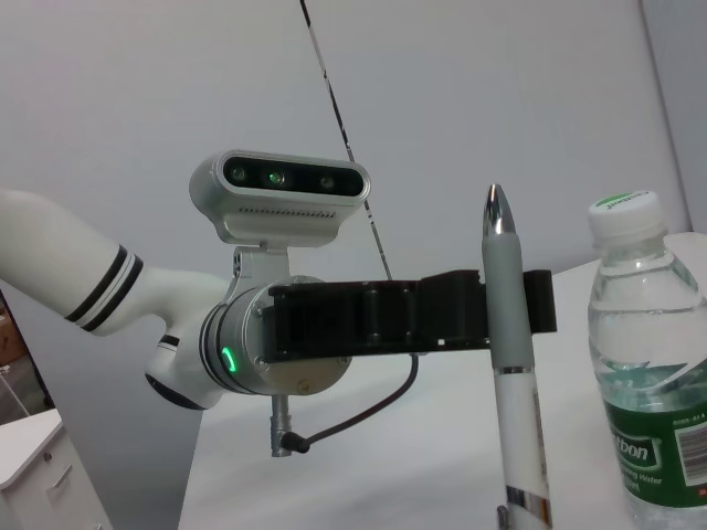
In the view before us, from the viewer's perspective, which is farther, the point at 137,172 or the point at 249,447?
the point at 137,172

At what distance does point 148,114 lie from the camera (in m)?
0.751

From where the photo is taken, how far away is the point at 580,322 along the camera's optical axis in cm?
63.1

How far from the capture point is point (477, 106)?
76.6cm

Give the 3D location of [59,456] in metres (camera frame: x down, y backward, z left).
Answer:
(0.326, -1.158, 0.517)

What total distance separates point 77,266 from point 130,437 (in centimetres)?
43.5

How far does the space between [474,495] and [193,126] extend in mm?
516

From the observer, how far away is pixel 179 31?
73.4 cm

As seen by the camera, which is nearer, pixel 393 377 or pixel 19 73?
pixel 393 377

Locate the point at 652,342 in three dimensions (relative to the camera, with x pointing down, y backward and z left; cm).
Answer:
(3.5, -31.0, -13.4)

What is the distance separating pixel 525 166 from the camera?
2.565ft

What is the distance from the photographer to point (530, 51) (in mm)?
752

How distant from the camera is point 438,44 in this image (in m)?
0.750

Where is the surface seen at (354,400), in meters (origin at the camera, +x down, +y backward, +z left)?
(0.123, -0.616, 0.006)

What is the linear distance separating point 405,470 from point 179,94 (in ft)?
1.608

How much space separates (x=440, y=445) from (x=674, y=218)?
1.539ft

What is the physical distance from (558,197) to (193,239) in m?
0.430

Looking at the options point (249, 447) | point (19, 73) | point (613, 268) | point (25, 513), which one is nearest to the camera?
point (613, 268)

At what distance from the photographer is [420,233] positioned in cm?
80.0

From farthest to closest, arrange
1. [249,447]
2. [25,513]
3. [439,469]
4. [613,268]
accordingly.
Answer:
[25,513] → [249,447] → [439,469] → [613,268]

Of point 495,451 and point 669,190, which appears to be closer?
point 495,451

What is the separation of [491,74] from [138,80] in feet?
1.284

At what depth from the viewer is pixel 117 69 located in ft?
2.425
